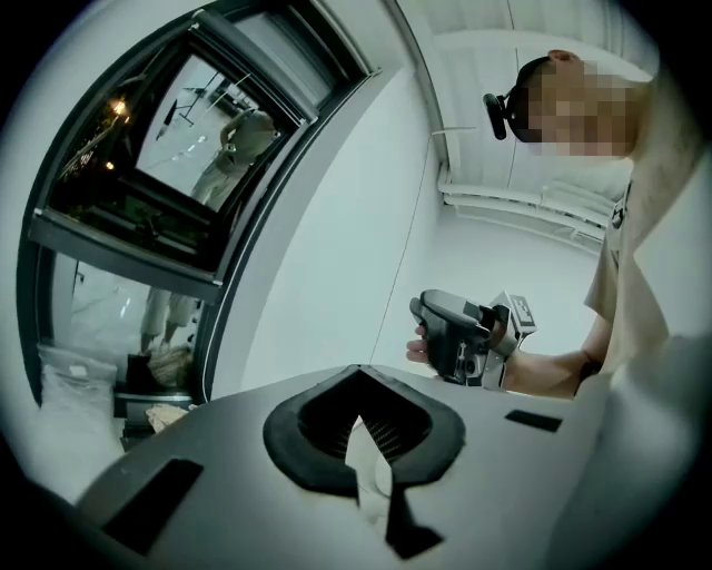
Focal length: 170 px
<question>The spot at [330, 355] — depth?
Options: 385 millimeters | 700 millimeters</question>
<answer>700 millimeters</answer>
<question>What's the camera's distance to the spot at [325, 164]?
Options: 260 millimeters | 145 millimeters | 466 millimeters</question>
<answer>466 millimeters</answer>
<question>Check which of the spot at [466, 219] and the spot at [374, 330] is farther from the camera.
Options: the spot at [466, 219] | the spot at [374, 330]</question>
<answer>the spot at [466, 219]</answer>
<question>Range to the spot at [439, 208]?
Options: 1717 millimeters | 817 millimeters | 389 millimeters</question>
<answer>1717 millimeters</answer>
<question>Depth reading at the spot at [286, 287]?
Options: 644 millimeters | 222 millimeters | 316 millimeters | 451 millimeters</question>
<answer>451 millimeters</answer>
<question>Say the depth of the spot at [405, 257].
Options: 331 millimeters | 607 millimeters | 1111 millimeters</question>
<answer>1111 millimeters</answer>
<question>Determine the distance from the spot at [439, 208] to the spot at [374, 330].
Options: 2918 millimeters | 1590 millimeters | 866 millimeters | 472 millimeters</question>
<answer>1590 millimeters</answer>
